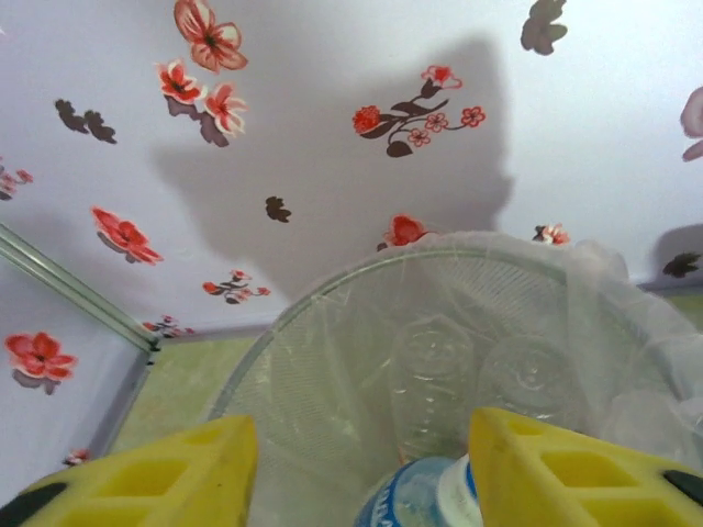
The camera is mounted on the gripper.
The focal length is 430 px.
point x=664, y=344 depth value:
18.1 centimeters
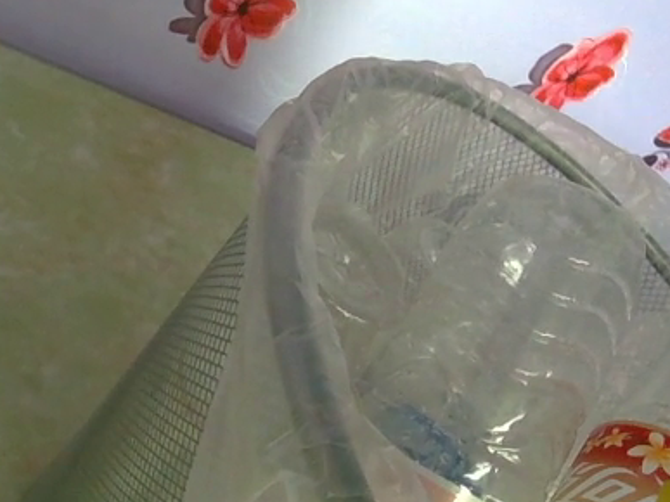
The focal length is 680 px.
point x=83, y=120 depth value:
52.7 centimeters
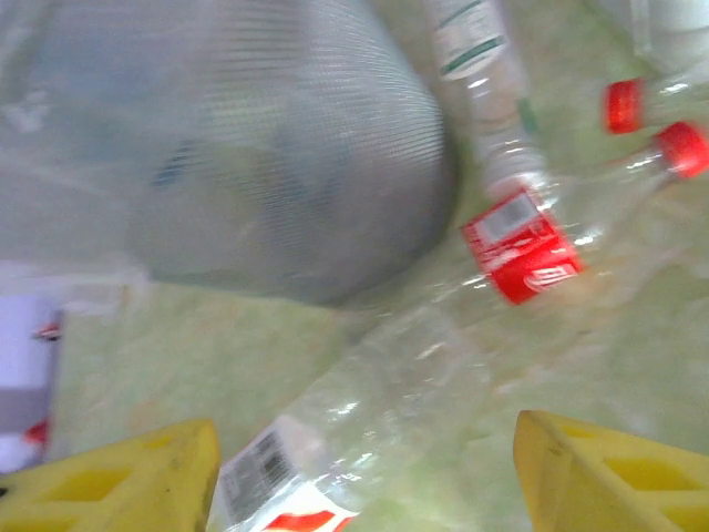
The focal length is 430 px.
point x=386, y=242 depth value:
28.9 centimeters
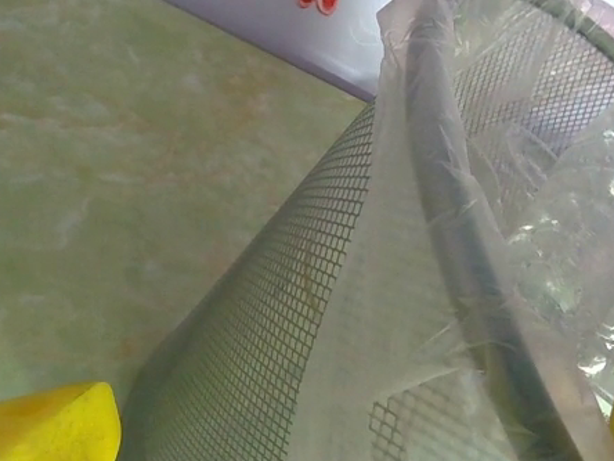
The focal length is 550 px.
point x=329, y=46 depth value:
57.8 centimeters
